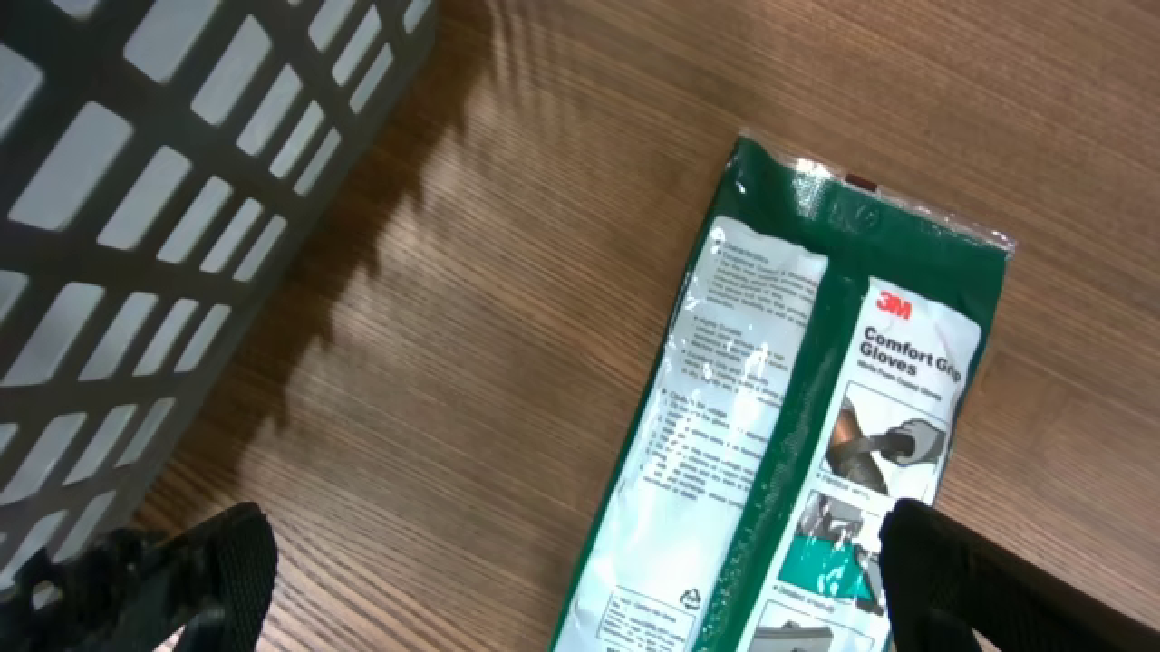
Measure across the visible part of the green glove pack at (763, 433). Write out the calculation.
Physical size: about 13.0 cm
Endpoints: (644, 392), (935, 494)
Size in pixels = sqrt((935 - 644)^2 + (494 - 392)^2) = 308 px
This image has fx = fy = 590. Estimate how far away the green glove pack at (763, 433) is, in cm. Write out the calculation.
Depth = focal length * physical size / size in pixels = 590 * 13.0 / 308 = 24.9 cm
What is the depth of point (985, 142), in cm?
27.5
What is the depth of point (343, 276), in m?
0.256
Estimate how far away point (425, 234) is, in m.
0.260
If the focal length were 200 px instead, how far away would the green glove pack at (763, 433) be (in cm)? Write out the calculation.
Depth = focal length * physical size / size in pixels = 200 * 13.0 / 308 = 8.4 cm
